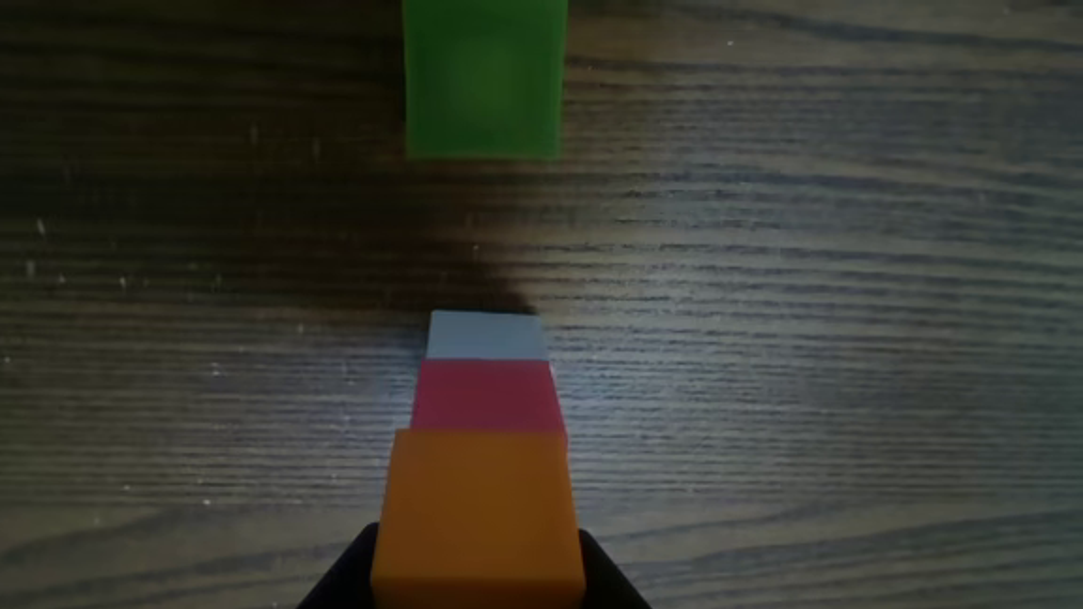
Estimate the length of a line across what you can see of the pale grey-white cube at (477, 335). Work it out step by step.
Actual size ≈ 2.5 cm
Endpoints: (430, 334), (544, 337)
Size in the image = √((544 − 430)² + (337 − 334)²) = 114 px
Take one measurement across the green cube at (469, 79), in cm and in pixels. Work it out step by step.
Actual size ≈ 2.6 cm
Endpoints: (405, 79), (563, 79)
Size in the image = 563 − 405 = 158 px
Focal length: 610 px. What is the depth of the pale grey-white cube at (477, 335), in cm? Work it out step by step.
Distance from the camera = focal length × actual size / size in the image = 610 × 2.5 / 114 = 13.4 cm
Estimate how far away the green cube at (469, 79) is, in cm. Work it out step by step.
Distance from the camera = focal length × actual size / size in the image = 610 × 2.6 / 158 = 10.0 cm
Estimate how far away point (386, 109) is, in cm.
12.5
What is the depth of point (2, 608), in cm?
18.0
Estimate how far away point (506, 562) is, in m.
0.077
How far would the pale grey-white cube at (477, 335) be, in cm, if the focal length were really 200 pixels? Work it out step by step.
Distance from the camera = focal length × actual size / size in the image = 200 × 2.5 / 114 = 4.4 cm
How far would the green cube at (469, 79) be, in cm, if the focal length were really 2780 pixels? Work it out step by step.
Distance from the camera = focal length × actual size / size in the image = 2780 × 2.6 / 158 = 45.7 cm
